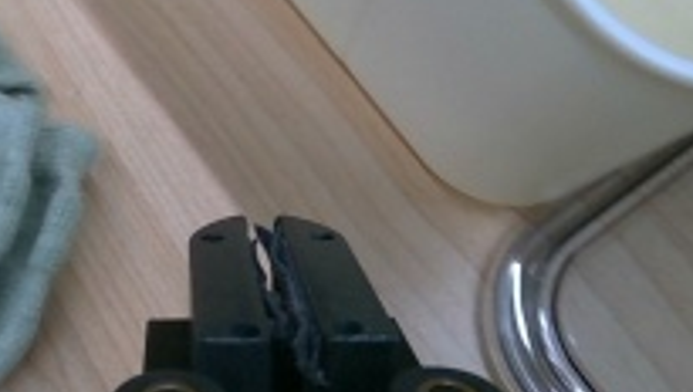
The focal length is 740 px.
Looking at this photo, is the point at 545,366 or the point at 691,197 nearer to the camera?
the point at 545,366

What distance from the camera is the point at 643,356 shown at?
0.184m

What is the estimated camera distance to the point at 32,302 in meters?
0.152

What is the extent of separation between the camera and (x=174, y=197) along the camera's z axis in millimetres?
169

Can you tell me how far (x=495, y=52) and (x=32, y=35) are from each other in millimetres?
110

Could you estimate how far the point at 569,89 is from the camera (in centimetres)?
13.0

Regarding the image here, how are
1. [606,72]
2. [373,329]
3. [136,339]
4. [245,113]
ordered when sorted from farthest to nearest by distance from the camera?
[245,113] → [136,339] → [606,72] → [373,329]

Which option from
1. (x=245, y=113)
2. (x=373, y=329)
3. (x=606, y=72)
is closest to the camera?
(x=373, y=329)

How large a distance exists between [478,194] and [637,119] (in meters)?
0.054

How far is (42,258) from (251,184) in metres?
0.052

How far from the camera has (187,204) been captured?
17.0 centimetres

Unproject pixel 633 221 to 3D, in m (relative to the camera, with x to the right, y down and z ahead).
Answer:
(0.068, 0.006, 0.195)

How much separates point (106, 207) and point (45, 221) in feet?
0.048

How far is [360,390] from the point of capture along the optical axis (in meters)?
0.069

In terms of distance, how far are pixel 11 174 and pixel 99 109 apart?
30 mm

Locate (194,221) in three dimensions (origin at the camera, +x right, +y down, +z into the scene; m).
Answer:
(-0.036, 0.006, 0.169)

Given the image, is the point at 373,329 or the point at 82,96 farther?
the point at 82,96

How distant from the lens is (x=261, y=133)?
180 mm

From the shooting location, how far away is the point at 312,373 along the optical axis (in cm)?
7.1

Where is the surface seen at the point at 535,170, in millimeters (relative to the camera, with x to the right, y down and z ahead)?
(37, -5, 160)

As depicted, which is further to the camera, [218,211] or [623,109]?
[218,211]

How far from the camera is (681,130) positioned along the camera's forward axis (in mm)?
135
